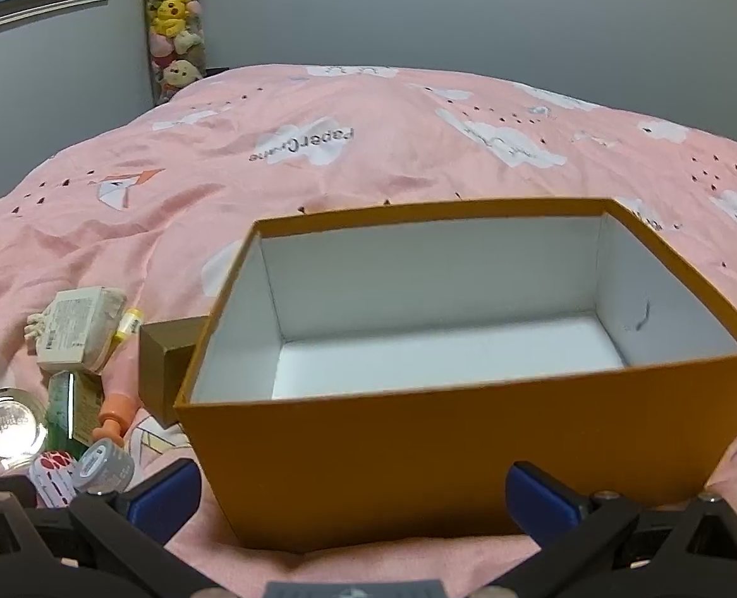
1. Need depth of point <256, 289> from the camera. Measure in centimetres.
It's about 34.6cm away.
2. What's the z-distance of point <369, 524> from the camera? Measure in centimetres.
Point <369, 524> sits about 21.9cm away.
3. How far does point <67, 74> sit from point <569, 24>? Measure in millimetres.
That's roughly 2085mm.
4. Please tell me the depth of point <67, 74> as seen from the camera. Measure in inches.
Looks like 56.3in.
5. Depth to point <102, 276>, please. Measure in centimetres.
Roughly 42.3cm.
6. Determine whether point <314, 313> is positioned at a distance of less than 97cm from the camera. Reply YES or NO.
YES
